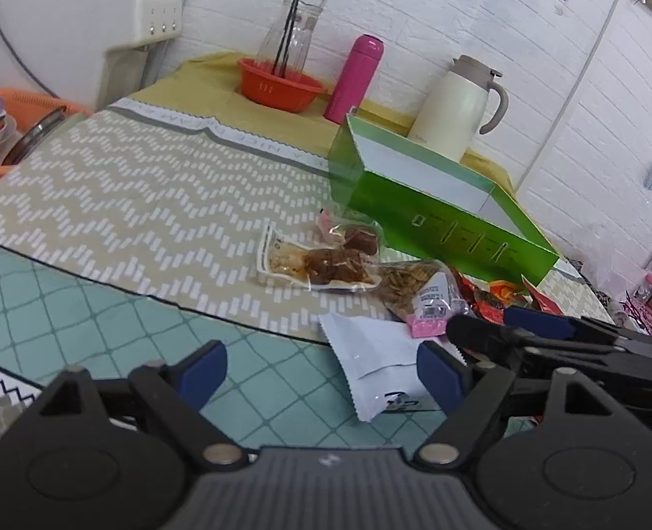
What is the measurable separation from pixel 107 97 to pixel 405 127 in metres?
0.650

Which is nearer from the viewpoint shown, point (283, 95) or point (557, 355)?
point (557, 355)

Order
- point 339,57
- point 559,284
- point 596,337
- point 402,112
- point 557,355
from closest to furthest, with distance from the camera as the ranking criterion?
point 557,355 < point 596,337 < point 559,284 < point 339,57 < point 402,112

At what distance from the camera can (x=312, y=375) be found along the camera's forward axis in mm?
212

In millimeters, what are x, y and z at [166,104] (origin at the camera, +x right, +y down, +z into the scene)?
(-229, -227, 456)

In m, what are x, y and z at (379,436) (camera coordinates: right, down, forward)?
(0.030, 0.098, 0.194)

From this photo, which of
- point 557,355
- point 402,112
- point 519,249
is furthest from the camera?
point 402,112

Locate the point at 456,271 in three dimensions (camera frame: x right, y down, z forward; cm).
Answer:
(13.5, 0.8, 36.5)

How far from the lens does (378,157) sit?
52.2 cm

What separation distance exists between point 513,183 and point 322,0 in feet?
2.231

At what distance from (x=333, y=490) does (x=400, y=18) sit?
84.6 centimetres

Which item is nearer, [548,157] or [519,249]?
[519,249]

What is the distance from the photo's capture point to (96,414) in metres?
0.065

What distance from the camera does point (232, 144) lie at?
0.425 metres

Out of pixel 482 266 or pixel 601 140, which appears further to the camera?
pixel 601 140

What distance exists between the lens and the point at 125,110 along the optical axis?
390 mm

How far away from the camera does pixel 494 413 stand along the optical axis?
71mm

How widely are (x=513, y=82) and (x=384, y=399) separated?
865mm

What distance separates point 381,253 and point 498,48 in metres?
0.691

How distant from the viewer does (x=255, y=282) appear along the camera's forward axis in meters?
0.258

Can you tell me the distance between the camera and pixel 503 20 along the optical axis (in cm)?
64.6

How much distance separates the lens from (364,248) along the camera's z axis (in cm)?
31.7

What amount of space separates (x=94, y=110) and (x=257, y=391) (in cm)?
62.6
